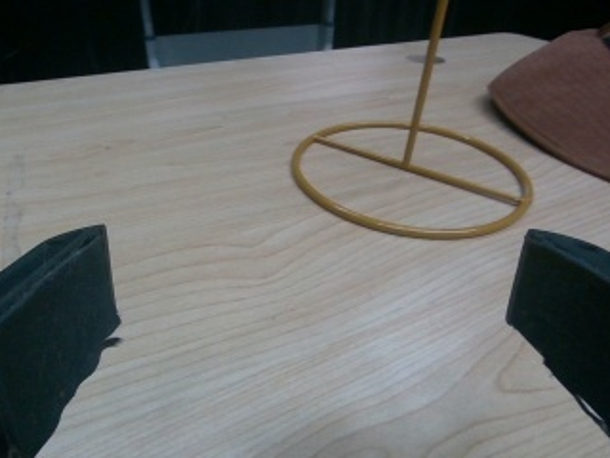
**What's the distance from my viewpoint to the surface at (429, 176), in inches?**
11.5 inches.

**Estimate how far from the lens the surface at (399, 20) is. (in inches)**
96.8 inches.

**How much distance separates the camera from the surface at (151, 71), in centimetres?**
47.9 centimetres.

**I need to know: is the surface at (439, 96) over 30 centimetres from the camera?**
Yes.

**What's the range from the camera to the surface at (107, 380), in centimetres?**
14.9 centimetres.

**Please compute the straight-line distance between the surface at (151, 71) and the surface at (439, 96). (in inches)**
12.9 inches.

